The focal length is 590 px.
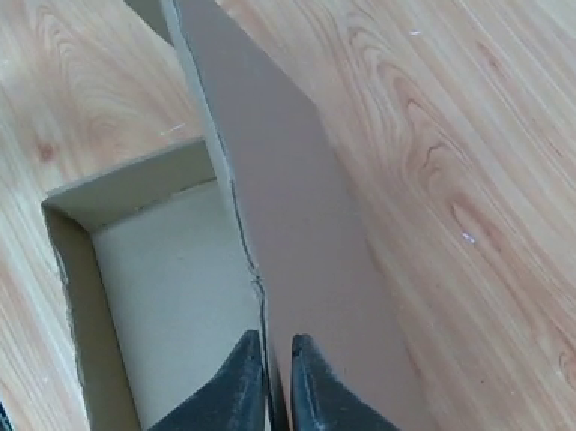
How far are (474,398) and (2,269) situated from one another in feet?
1.18

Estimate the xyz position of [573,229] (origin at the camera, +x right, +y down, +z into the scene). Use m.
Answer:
(0.197, 0.009, 0.403)

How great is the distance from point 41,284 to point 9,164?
0.10 m

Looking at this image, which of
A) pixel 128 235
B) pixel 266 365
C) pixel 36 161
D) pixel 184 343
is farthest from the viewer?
pixel 36 161

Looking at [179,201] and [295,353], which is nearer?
[295,353]

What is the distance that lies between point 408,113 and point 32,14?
32.9 centimetres

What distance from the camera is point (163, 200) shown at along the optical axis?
0.44 m

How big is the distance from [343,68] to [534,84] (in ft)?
0.46

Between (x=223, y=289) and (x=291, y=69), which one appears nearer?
(x=223, y=289)

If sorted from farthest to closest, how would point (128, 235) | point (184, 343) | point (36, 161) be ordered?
point (36, 161), point (128, 235), point (184, 343)

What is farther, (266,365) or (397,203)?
(397,203)

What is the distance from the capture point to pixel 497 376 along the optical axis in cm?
38.1

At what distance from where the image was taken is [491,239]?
0.41m

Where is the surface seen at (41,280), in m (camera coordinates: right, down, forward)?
(-0.188, 0.049, 0.440)

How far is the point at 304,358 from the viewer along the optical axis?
121 millimetres

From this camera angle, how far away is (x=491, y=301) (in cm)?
39.6

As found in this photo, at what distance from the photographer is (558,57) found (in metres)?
0.44

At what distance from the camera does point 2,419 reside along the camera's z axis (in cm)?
41.3

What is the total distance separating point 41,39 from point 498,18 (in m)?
0.37

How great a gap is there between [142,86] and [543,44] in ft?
1.01

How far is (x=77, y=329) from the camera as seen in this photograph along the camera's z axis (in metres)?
0.38

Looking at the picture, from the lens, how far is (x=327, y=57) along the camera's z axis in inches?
18.25

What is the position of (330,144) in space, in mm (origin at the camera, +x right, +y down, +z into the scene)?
(31, -51, 437)
